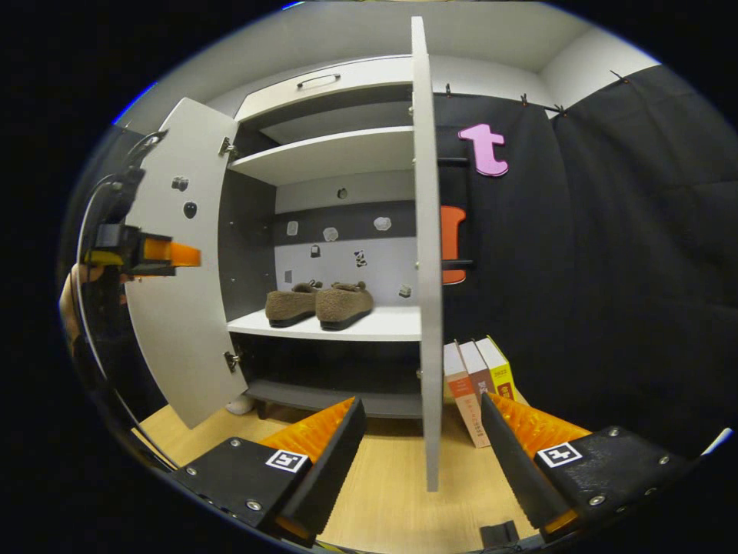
Q1. Tell me the distance from the camera to the point at (603, 339). No need to be exact.
A1. 596 millimeters

Q2. Which object has the greater depth, the point at (334, 336) or the point at (510, 311)?
A2. The point at (510, 311)

Q3. How much distance separates the camera from the point at (264, 248)? No need to be exact.
A3. 782 millimeters

Q4. Tell me if the point at (571, 288) is nearer to the camera than 500 millimeters.
A4. No

Q5. I'm wondering how far the point at (334, 336) is from the point at (603, 339). No need to be exact.
A5. 974 millimeters

Q6. Camera distance of the point at (457, 332)? No need to be exact.
A6. 862 millimeters

Q7. How far away from the viewer does the point at (380, 252) sit? No need to be exact.
A7. 754 millimeters

